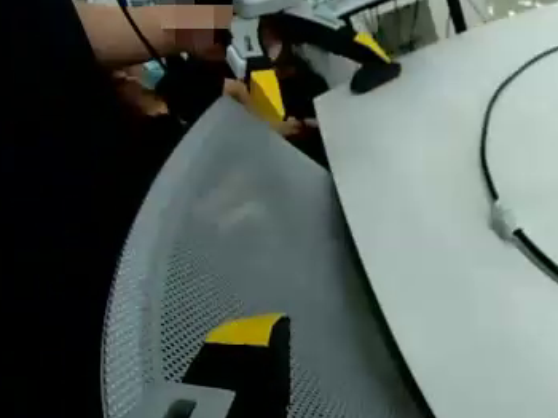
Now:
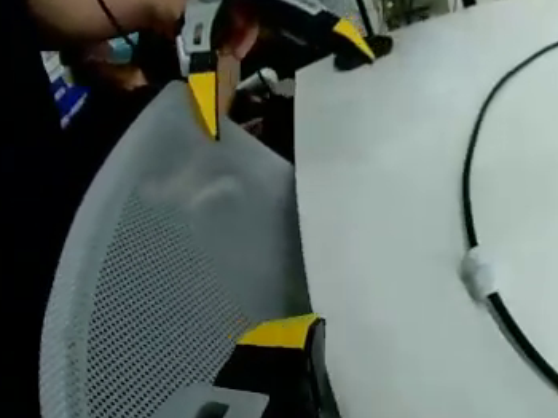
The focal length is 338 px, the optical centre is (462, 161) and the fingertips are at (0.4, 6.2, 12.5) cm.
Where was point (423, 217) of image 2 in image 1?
[452, 190]
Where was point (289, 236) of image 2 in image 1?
[335, 235]
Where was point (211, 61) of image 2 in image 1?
[266, 62]
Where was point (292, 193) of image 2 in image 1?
[333, 195]
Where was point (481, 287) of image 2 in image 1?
[507, 227]
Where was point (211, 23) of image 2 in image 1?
[256, 35]
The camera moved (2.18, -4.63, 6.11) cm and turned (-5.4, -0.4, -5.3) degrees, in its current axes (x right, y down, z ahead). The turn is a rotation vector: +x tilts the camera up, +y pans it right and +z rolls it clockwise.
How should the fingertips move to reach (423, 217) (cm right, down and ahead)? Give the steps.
Same point in image 1: (452, 190)
Lens distortion: small
Without the rotation = (452, 190) rotated by (5.4, 0.4, 5.3) degrees = (453, 157)
Disparity in y = 157 - 217 = -60 px
Pixels from centre = 157 - 161 = -4 px
Depth = (focal length * move down - pixels from centre * move ahead) / disparity = (338 * (-4.63) - (-4) * 6.11) / (-60) = (-1564.94 - (-24.44)) / (-60) = -1540.5 / (-60) = 25.7 cm
Right of the camera = (x - centre x) * depth / focal length = (423 - 462) * 25.7 / 338 = -3.0 cm
Down from the camera = (y - centre y) * depth / focal length = (217 - 161) * 25.7 / 338 = 4.3 cm
Offset = (right, down, depth) - fingertips = (-3.0, 4.3, 25.7) - (0.4, 6.2, 12.5) = (-3.4, -1.9, 13.2) cm
Would the fingertips close on that exact spot? no
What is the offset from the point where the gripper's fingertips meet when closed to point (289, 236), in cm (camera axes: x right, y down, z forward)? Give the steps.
Same point in image 1: (335, 235)
Lens distortion: too large to triangulate
Depth by eye: about 27.7 cm
Right of the camera: about -16.0 cm
Down from the camera: about 7.0 cm
Offset = (right, down, depth) - fingertips = (-16.0, 7.0, 27.7) - (0.4, 6.2, 12.5) = (-16.4, 0.8, 15.2) cm
Would the fingertips close on that exact spot? no
